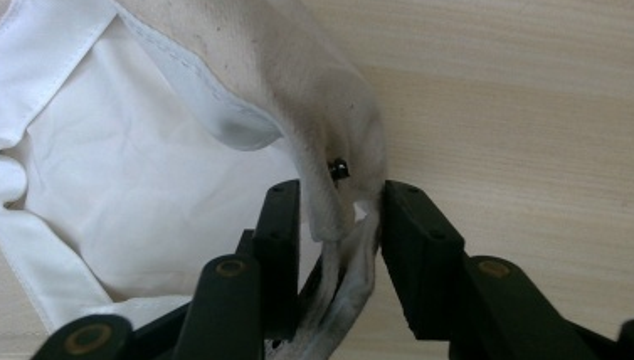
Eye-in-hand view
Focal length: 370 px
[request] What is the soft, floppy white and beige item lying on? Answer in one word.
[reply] Table
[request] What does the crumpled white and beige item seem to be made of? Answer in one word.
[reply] Fabric
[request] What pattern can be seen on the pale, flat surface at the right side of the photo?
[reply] It has faint wood-grain streaks running across it.
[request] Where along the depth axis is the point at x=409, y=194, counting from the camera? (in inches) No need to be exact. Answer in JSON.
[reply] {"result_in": 4}
